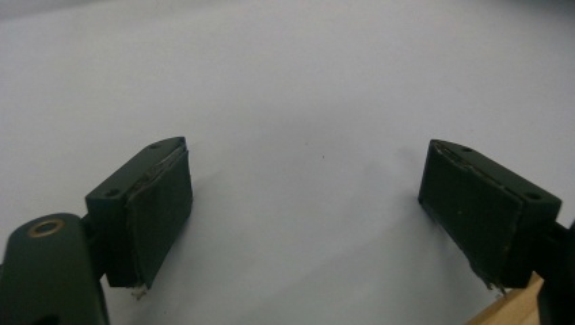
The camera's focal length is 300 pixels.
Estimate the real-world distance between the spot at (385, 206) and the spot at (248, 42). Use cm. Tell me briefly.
About 10.9 cm apart.

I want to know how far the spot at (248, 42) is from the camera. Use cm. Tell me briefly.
About 15.5 cm from the camera.

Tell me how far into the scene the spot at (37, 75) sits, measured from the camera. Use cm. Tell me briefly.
13.8 cm or so.

